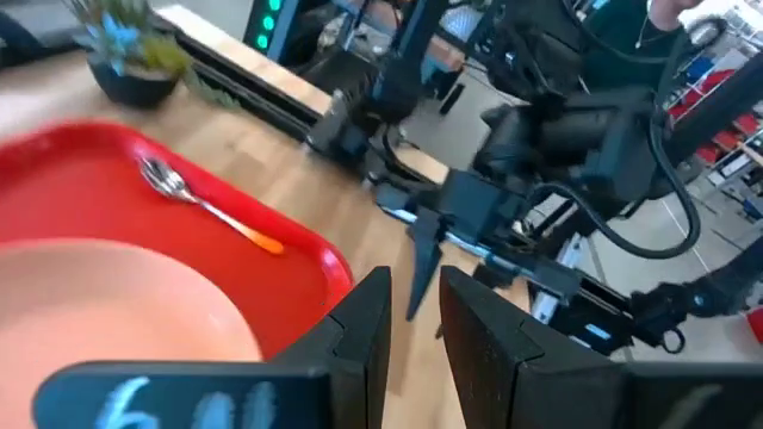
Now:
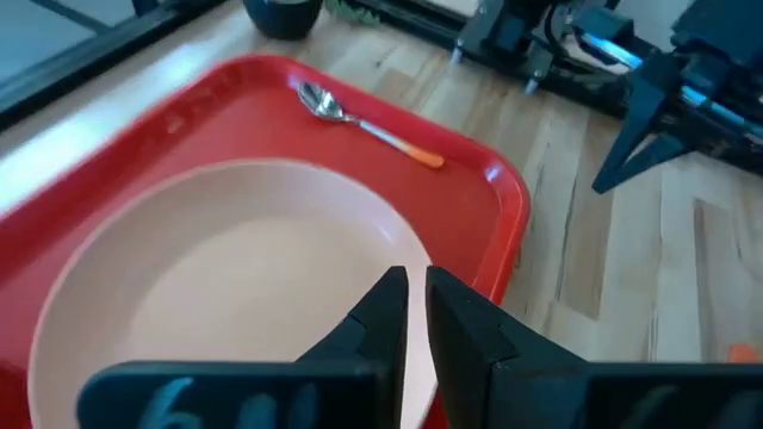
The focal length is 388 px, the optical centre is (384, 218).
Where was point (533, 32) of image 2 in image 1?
[370, 141]
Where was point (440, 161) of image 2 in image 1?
[280, 249]
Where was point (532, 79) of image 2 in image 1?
[367, 179]
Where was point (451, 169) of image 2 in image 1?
[289, 257]
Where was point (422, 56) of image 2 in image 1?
[274, 144]
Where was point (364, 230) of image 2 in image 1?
[194, 317]
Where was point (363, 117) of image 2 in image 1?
[207, 199]
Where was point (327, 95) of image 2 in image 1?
[172, 173]
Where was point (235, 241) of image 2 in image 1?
[38, 328]
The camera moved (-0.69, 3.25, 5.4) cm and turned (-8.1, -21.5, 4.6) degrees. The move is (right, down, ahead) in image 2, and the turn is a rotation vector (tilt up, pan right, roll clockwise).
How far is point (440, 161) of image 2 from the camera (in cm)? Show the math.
Same point in image 1: (280, 249)
Lens distortion: small
Corrected for the turn = (280, 249) rotated by (8.1, 21.5, -4.6) degrees = (429, 196)
Parallax in y = 196 − 161 = 35 px
Pixels from centre = 196 − 218 = -22 px
Depth = (focal length × move down − pixels from centre × move ahead) ÷ parallax = (388 × 3.25 − (-22) × 5.4) ÷ 35 = (1261 − (-118.8)) ÷ 35 = 1379.8 ÷ 35 = 39.4 cm
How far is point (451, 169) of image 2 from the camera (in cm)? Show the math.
Same point in image 1: (289, 257)
Lens distortion: small
Corrected for the turn = (289, 257) rotated by (8.1, 21.5, -4.6) degrees = (438, 203)
Parallax in y = 203 − 169 = 34 px
Pixels from centre = 203 − 218 = -15 px
Depth = (focal length × move down − pixels from centre × move ahead) ÷ parallax = (388 × 3.25 − (-15) × 5.4) ÷ 34 = (1261 − (-81)) ÷ 34 = 1342 ÷ 34 = 39.5 cm
